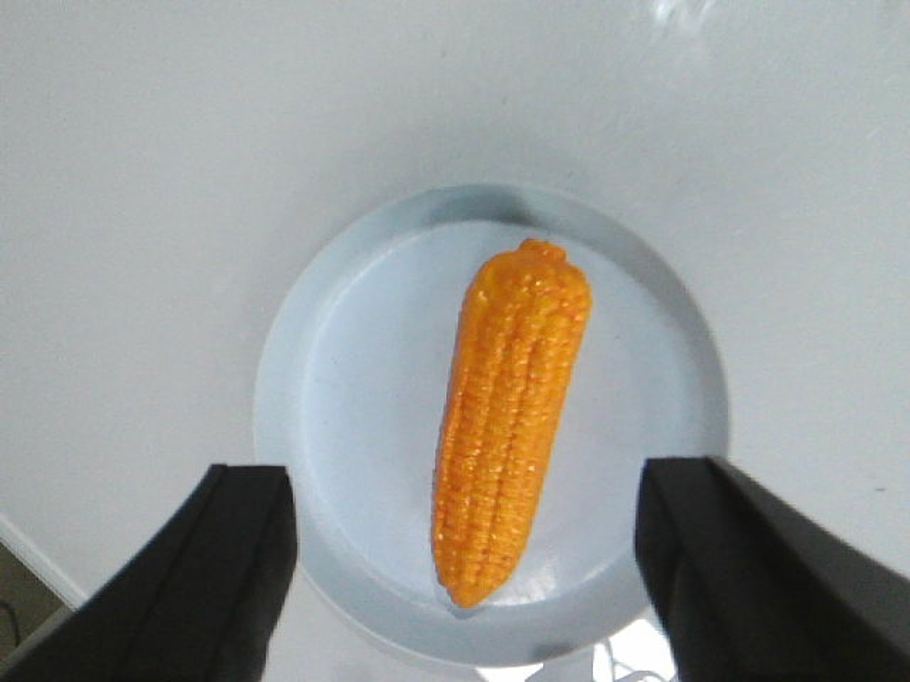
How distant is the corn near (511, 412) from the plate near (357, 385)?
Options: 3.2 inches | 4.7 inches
3.2 inches
